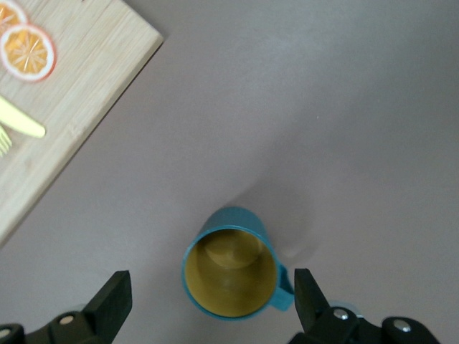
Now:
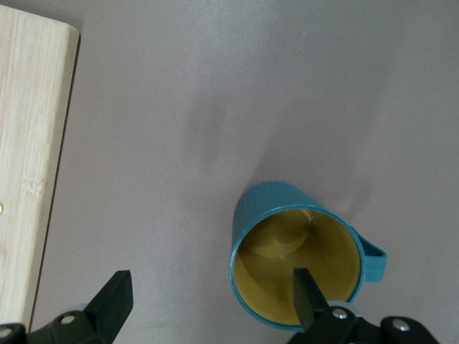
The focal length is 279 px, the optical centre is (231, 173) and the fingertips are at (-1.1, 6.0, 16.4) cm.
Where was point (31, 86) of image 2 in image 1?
[111, 61]
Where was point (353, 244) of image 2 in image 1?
[275, 277]
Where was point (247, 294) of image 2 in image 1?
[190, 280]
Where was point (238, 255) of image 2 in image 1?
[196, 249]
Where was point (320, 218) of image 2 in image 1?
[267, 252]
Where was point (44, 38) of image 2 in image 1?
[138, 35]
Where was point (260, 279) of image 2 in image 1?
[204, 275]
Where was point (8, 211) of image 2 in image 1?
[48, 137]
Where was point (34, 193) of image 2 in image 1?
[73, 134]
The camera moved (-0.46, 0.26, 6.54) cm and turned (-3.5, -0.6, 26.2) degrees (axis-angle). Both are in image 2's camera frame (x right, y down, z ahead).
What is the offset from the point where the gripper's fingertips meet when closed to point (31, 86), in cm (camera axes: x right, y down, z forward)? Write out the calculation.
Same point in image 1: (111, 61)
Lens distortion: small
Corrected for the turn = (111, 61) rotated by (3.5, 0.6, -26.2) degrees = (71, 108)
Shift in x = 71 − 31 = 40 px
Pixels from centre = 71 − 231 = -160 px
Depth = (focal length × move right − pixels from centre × move ahead) ÷ shift = (279 × (-0.46) − (-160) × 6.54) ÷ 40 = (-128.34 − (-1046.4)) ÷ 40 = 918.06 ÷ 40 = 23.0 cm
Right of the camera ≈ -16.7 cm
Down from the camera ≈ -7.3 cm
From the fingertips = (right, down, depth) − fingertips = (-16.7, -7.3, 23.0) − (-1.1, 6.0, 16.4) = (-15.6, -13.3, 6.6) cm
Between the fingers? no
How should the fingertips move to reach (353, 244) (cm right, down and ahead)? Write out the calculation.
Same point in image 1: (275, 277)
Lens distortion: small
Corrected for the turn = (275, 277) rotated by (3.5, 0.6, -26.2) degrees = (314, 229)
Shift in x = 314 − 353 = -39 px
Pixels from centre = 314 − 231 = 83 px
Depth = (focal length × move right − pixels from centre × move ahead) ÷ shift = (279 × (-0.46) − 83 × 6.54) ÷ (-39) = (-128.34 − 542.82) ÷ (-39) = -671.16 ÷ (-39) = 17.2 cm
Right of the camera = (x − centre x) × depth ÷ focal length = (353 − 231) × 17.2 ÷ 279 = 7.5 cm
Down from the camera = (y − centre y) × depth ÷ focal length = (244 − 173) × 17.2 ÷ 279 = 4.4 cm
From the fingertips = (right, down, depth) − fingertips = (7.5, 4.4, 17.2) − (-1.1, 6.0, 16.4) = (8.6, -1.6, 0.8) cm
Between the fingers? no
